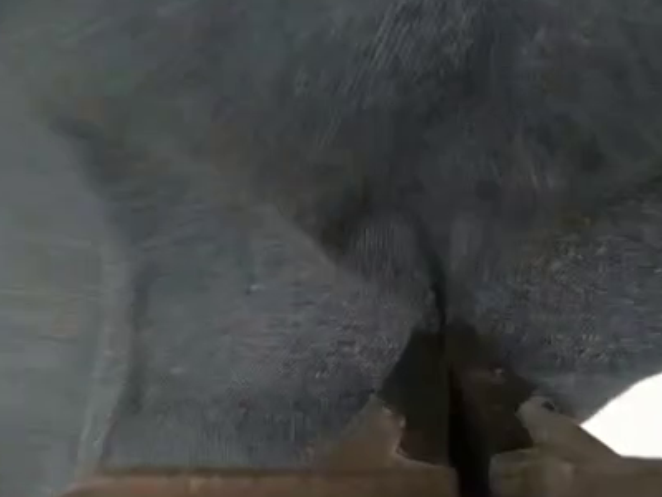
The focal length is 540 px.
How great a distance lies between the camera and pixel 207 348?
0.141m

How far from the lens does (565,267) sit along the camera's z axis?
0.121 m

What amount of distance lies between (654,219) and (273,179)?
0.094 m

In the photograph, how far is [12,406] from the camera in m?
0.164

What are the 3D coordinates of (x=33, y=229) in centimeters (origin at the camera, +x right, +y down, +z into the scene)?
(-8.7, -0.5, 16.6)

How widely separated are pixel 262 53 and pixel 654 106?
0.099 m

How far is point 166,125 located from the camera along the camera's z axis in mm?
154

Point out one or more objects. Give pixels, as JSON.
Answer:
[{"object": "jeans", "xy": [419, 295]}]

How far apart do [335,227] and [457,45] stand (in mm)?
53

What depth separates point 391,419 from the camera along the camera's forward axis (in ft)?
0.219

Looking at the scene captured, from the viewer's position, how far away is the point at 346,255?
0.436ft

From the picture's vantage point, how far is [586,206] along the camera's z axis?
0.123 meters

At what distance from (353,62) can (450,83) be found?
0.025 meters

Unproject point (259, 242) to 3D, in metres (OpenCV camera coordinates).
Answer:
(-0.018, -0.001, 0.142)

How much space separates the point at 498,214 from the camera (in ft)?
0.416
